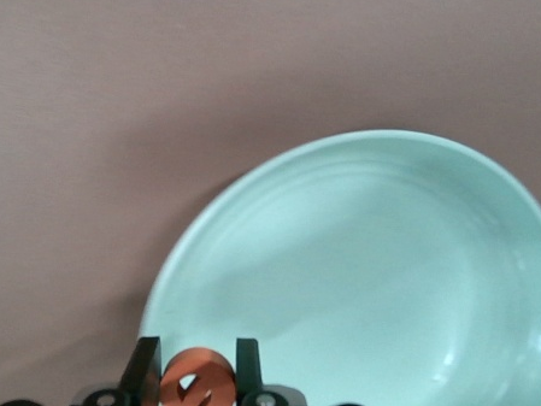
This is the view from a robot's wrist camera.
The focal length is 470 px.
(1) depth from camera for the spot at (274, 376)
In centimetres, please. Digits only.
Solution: 22.2
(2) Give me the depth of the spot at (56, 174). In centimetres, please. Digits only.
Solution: 19.0
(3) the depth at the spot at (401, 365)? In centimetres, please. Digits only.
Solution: 23.8
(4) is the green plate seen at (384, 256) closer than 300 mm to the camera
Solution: yes
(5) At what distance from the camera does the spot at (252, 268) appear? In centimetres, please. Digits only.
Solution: 21.0
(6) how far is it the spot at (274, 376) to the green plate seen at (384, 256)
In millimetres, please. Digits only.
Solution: 77
